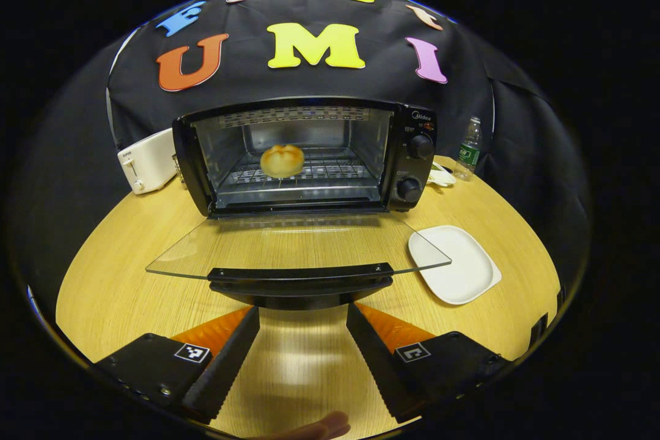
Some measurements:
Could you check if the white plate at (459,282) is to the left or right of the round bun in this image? Right.
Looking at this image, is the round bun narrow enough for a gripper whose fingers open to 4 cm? No.
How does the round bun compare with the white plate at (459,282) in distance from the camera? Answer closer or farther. Farther.
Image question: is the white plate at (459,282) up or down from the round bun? Down.
